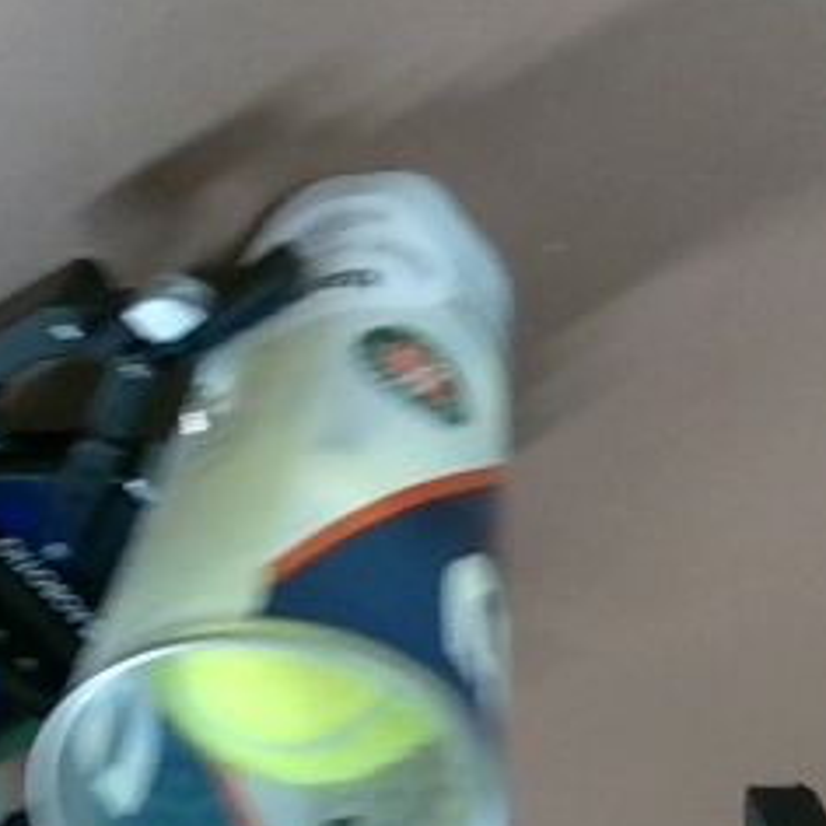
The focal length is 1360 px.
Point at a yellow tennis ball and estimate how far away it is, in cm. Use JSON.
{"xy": [278, 715], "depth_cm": 23.6}
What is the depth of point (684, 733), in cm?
49.0
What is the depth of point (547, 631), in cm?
46.7
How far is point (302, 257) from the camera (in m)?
0.325
